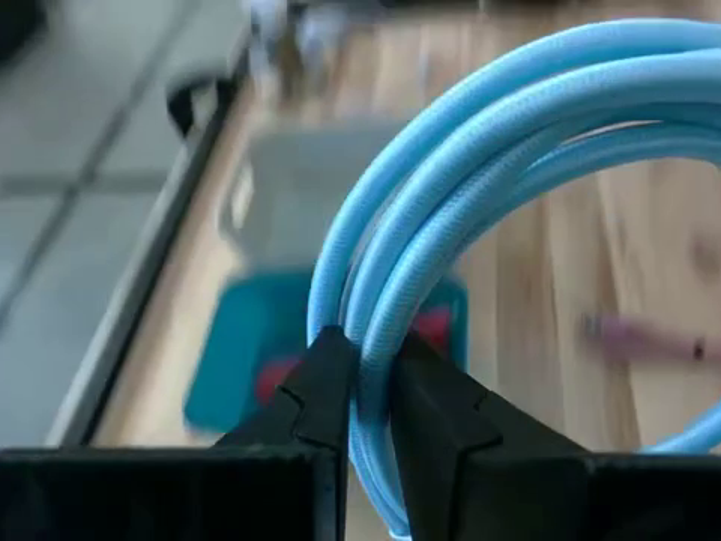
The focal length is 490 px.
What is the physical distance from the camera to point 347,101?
0.619 meters

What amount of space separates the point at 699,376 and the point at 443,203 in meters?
0.363

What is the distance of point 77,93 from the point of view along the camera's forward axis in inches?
109.41

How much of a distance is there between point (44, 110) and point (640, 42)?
3.395m

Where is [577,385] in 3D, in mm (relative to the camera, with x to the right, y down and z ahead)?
(158, 84, 365)

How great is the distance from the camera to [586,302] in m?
0.401

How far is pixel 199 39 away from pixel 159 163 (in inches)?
43.80

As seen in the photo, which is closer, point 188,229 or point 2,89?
point 188,229

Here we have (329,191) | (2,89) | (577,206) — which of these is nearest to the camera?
(577,206)

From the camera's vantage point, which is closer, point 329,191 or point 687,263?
point 687,263

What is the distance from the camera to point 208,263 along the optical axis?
0.499 metres

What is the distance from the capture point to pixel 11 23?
3.114 metres

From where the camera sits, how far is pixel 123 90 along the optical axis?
2.687 meters

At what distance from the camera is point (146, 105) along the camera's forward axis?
2552 mm

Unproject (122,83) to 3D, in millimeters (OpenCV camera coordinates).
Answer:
(-1396, -1097, 2751)

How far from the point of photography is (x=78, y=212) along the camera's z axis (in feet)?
6.912

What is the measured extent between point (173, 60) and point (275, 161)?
276.2cm
